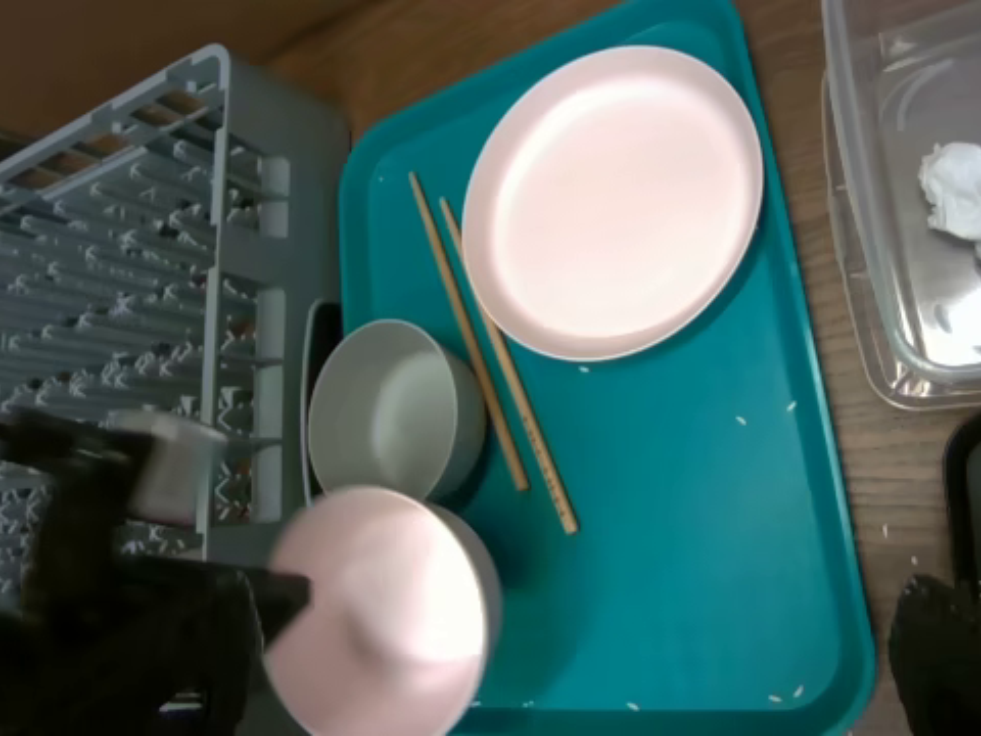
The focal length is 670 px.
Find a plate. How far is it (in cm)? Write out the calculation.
Pixel: (614, 191)
Endpoints: (513, 335), (712, 70)
Size in the image = sqrt((712 - 513)**2 + (335 - 70)**2) = 331 px
Real size ~ 18.5 cm
Distance from the camera = focal length * real size / size in the image = 670 * 18.5 / 331 = 37.4 cm
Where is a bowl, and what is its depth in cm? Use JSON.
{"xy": [397, 411], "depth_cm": 44.8}
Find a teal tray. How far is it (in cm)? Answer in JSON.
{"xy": [687, 612], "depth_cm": 34.0}
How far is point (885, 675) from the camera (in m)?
0.295
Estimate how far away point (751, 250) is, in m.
0.354
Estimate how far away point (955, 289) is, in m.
0.302
